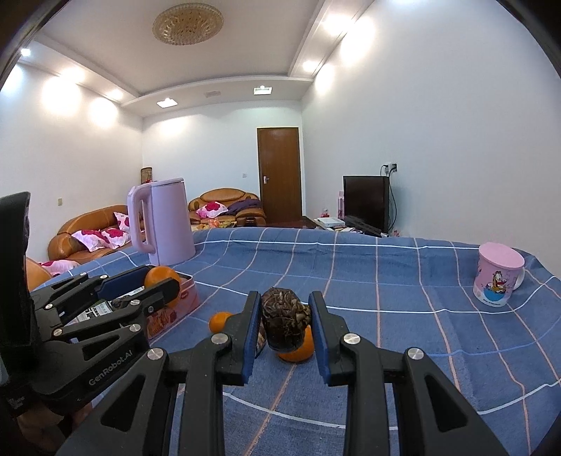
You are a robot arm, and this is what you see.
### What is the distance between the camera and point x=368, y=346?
7.0 centimetres

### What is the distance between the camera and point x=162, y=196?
45.4 centimetres

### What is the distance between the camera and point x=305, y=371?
19.0 centimetres

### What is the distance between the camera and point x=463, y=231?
90.2 centimetres

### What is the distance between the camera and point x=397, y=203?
155.2 centimetres

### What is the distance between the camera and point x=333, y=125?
256.2 centimetres

